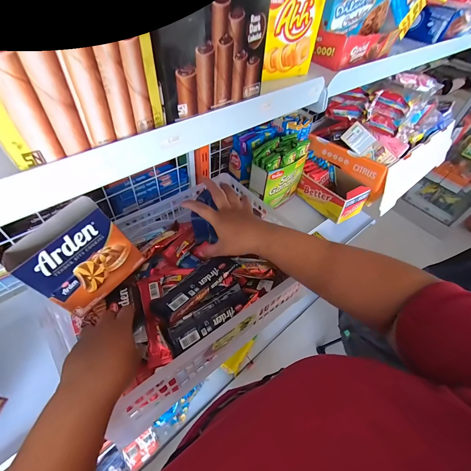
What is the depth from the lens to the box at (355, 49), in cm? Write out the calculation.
Edges: (314, 48), (390, 50)
Real size parallel to the image plane ~ 11.6 cm
Size in the image = sqrt((390 - 314)**2 + (50 - 48)**2) = 76 px
Focal length ~ 250 px
Depth = focal length * real size / size in the image = 250 * 11.6 / 76 = 38.2 cm
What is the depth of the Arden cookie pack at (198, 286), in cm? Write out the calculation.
Edges: (155, 317), (234, 260)
Real size parallel to the image plane ~ 17.1 cm
Size in the image = sqrt((234 - 155)**2 + (317 - 260)**2) = 97 px
Depth = focal length * real size / size in the image = 250 * 17.1 / 97 = 44.1 cm
